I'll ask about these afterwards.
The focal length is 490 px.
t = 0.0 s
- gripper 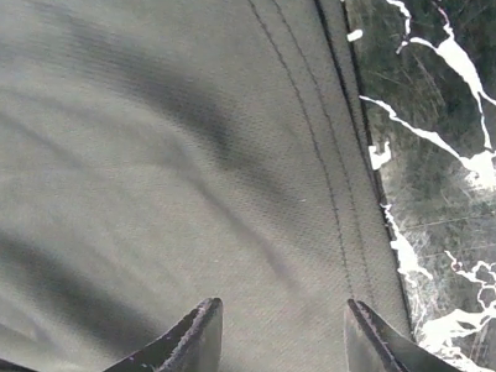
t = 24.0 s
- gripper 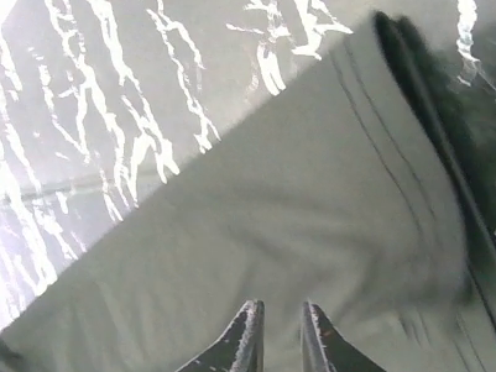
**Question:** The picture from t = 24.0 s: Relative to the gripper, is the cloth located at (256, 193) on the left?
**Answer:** Yes

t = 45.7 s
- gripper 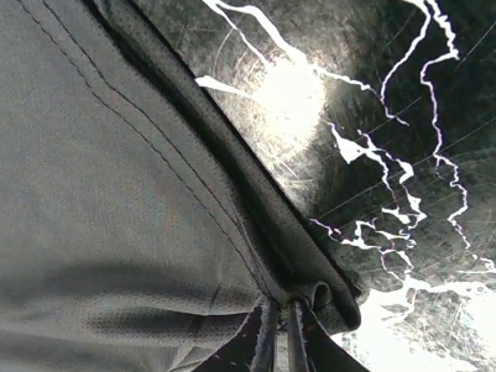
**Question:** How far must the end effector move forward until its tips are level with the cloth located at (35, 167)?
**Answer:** I'd say 3 centimeters.

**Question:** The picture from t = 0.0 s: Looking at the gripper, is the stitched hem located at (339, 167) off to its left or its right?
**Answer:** right

